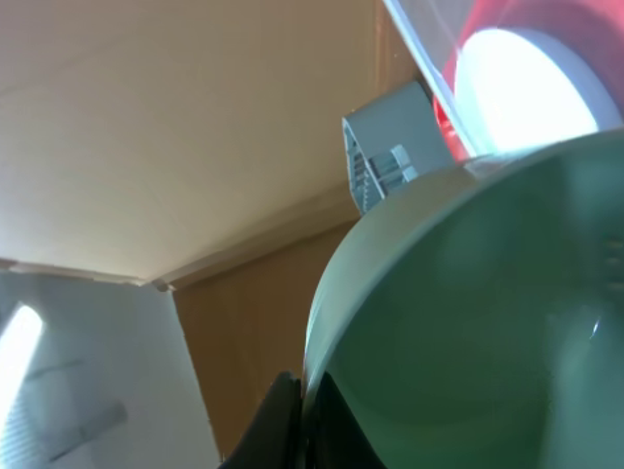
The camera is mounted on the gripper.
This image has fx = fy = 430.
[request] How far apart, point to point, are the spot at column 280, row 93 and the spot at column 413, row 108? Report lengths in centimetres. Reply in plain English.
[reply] As the crow flies, the spot at column 280, row 93 to the spot at column 413, row 108 is 21.4cm.
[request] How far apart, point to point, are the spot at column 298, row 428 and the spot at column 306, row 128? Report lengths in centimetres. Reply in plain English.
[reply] As the crow flies, the spot at column 298, row 428 to the spot at column 306, row 128 is 73.0cm.
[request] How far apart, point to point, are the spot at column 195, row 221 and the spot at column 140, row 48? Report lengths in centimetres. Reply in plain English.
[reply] As the crow flies, the spot at column 195, row 221 to the spot at column 140, row 48 is 49.7cm.
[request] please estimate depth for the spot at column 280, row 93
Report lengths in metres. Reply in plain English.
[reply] The spot at column 280, row 93 has a depth from the camera of 0.640m.
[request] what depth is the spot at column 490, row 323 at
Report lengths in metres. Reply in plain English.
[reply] The estimated depth of the spot at column 490, row 323 from the camera is 0.128m.
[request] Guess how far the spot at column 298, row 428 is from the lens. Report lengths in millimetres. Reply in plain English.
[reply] The spot at column 298, row 428 lies at roughly 75mm from the camera.
